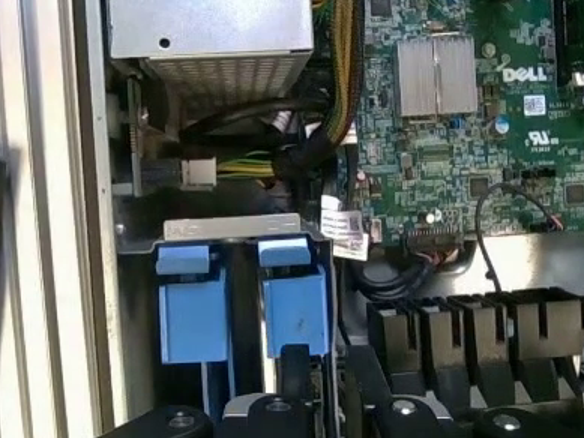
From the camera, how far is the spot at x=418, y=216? Roughly 13 inches from the viewpoint.
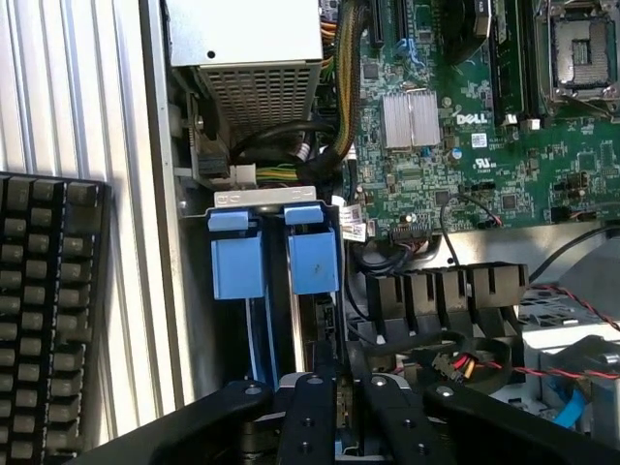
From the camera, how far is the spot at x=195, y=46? Roughly 6 inches from the viewpoint.
